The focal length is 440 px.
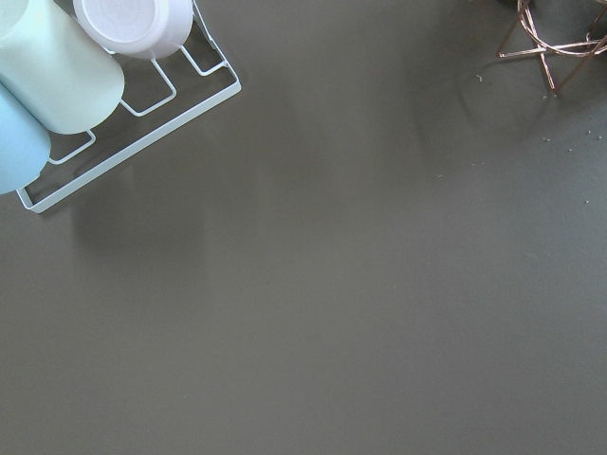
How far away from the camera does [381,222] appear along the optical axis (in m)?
0.388

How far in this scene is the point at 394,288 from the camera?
0.374 metres

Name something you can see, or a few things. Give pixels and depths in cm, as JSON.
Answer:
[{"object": "cup rack", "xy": [143, 123], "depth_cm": 42.1}]

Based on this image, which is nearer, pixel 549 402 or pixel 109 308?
pixel 549 402

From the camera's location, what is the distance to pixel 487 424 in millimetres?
347

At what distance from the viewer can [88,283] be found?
0.391 meters

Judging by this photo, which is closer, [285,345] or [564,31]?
[285,345]

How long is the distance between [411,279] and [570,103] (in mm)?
221

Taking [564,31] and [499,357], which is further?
[564,31]

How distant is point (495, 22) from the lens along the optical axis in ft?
1.393

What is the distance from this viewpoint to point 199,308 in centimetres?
38.0

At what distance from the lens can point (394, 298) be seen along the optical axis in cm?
37.3

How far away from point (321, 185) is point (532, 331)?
21.5 cm

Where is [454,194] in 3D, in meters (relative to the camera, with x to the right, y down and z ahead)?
(0.133, -0.031, 0.389)

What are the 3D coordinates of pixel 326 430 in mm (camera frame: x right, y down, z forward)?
(18, 161, 352)

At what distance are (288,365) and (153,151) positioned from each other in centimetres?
23.3

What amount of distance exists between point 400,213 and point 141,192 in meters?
0.236

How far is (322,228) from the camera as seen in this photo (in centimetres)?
39.0
